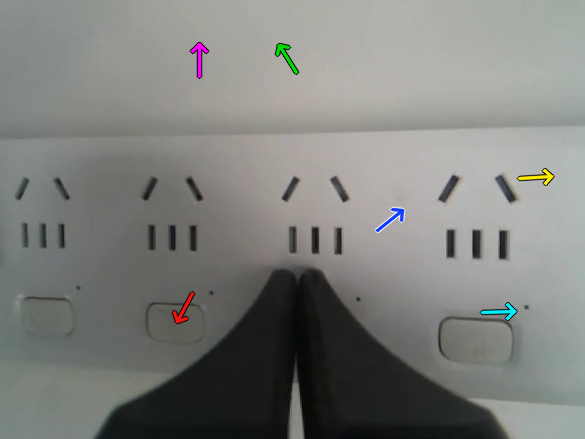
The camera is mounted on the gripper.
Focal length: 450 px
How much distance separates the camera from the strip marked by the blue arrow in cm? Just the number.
11.4

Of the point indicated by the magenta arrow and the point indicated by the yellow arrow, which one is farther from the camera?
point indicated by the magenta arrow

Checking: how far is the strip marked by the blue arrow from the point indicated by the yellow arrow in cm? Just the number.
3.5

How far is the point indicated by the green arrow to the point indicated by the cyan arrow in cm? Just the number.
9.4

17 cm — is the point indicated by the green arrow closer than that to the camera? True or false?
true

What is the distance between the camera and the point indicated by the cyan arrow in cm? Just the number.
11.1

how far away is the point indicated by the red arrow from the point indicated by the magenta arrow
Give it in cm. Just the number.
8.0

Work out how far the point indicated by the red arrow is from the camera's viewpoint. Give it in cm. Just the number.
12.6

